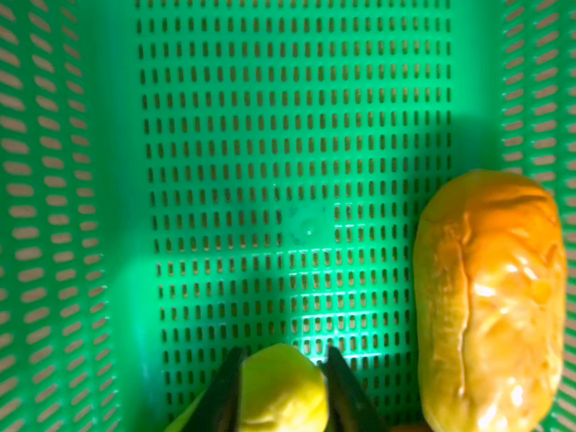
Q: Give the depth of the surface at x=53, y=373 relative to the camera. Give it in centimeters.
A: 9.6 cm or so.
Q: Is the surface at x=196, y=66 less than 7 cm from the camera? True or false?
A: False.
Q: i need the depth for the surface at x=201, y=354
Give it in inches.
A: About 5.5 in.
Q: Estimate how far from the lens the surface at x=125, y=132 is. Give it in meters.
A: About 0.123 m.
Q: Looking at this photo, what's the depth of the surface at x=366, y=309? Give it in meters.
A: The surface at x=366, y=309 sits about 0.146 m away.
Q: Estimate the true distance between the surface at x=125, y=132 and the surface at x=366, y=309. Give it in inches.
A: approx 6.3 in
